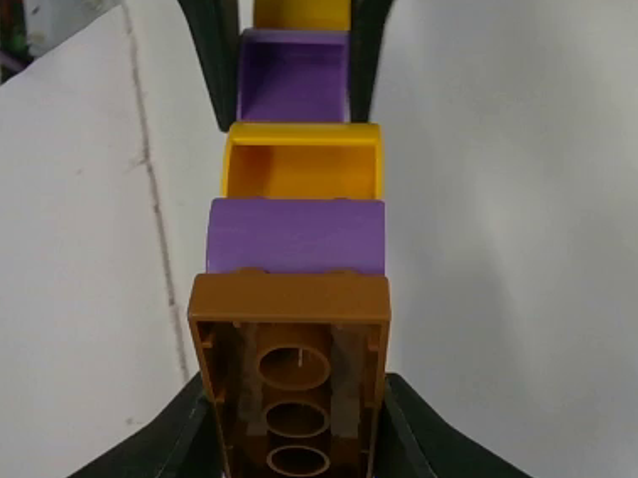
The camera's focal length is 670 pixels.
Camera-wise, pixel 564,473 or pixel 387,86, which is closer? pixel 564,473
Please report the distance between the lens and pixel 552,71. 32.3 centimeters
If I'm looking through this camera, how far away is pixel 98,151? 45.3 centimeters
